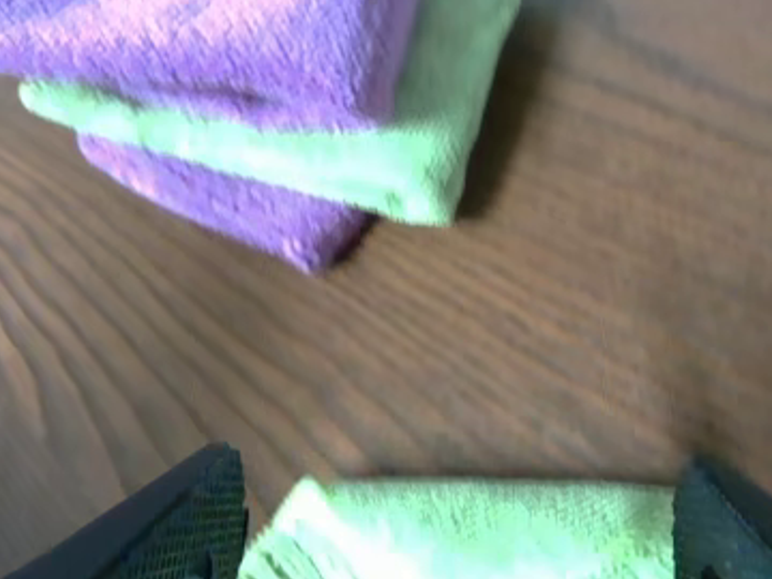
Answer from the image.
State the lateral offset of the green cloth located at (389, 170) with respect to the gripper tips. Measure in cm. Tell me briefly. 2.1 centimeters left, roughly.
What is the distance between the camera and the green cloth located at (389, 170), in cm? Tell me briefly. It's roughly 21.2 centimeters from the lens.
